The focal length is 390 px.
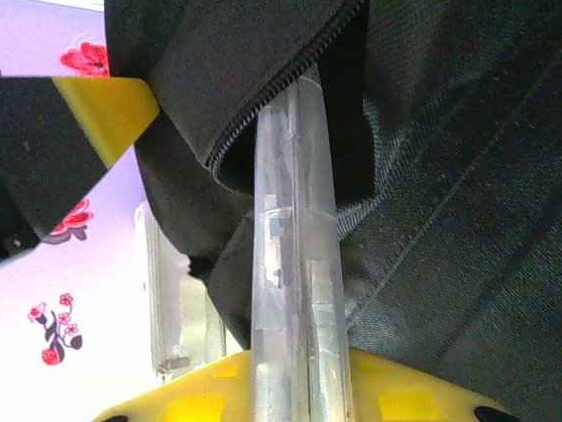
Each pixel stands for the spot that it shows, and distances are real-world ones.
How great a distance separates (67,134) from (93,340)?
62.0 centimetres

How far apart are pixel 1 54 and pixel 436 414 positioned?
793mm

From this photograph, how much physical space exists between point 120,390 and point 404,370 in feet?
2.337

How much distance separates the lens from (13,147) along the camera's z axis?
12.8cm

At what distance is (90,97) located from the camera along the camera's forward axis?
13.6cm

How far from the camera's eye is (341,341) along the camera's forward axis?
0.065m

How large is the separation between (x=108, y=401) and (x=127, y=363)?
6.7cm

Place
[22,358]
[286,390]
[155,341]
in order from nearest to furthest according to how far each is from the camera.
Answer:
[286,390], [155,341], [22,358]

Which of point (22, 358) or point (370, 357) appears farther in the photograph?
point (22, 358)

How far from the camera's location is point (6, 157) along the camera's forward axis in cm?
12.7

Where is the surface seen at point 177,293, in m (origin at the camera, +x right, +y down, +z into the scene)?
(-0.131, 0.105, 0.492)

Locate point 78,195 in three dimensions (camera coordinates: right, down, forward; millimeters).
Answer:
(-72, -5, 139)

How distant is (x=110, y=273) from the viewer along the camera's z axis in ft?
2.195

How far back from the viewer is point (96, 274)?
2.167ft

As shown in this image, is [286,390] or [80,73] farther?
[80,73]

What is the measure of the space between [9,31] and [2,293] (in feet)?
1.384

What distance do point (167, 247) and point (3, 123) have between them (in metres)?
0.382

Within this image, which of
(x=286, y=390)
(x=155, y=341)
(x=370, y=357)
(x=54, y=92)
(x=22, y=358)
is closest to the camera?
(x=286, y=390)

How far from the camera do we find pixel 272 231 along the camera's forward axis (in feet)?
0.244

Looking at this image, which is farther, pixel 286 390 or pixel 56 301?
pixel 56 301

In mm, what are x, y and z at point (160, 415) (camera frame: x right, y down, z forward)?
(-20, 35, 65)

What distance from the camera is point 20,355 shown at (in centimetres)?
60.6

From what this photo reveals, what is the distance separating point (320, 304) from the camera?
67 mm
